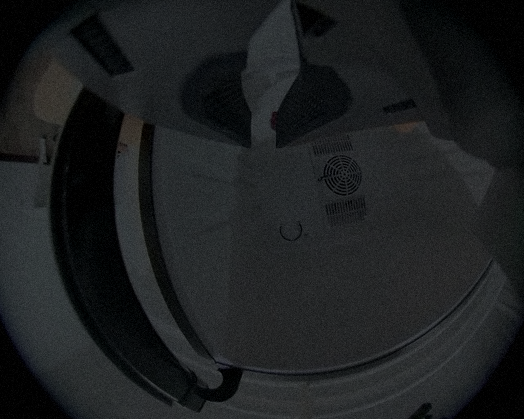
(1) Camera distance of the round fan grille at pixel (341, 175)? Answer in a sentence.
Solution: The round fan grille at pixel (341, 175) has a depth from the camera of 0.215 meters.
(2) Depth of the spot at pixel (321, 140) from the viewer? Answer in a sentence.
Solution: The spot at pixel (321, 140) lies at roughly 0.223 meters from the camera.
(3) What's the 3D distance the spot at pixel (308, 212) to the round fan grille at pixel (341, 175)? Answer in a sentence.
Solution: The Euclidean distance from the spot at pixel (308, 212) to the round fan grille at pixel (341, 175) measures 0.098 meters.
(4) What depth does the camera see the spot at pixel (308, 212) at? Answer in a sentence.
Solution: From the lens, the spot at pixel (308, 212) is about 0.236 meters away.
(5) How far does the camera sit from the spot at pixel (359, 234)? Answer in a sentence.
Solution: From where the picture was taken, the spot at pixel (359, 234) is about 0.215 meters away.
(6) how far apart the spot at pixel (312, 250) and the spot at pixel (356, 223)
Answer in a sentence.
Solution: distance from the spot at pixel (312, 250) to the spot at pixel (356, 223) is roughly 0.107 meters
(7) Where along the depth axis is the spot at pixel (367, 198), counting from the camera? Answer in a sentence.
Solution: Relative to the camera, the spot at pixel (367, 198) sits at a depth of 0.209 meters.
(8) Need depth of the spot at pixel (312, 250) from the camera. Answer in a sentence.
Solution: In this image, the depth of the spot at pixel (312, 250) is roughly 0.227 meters.
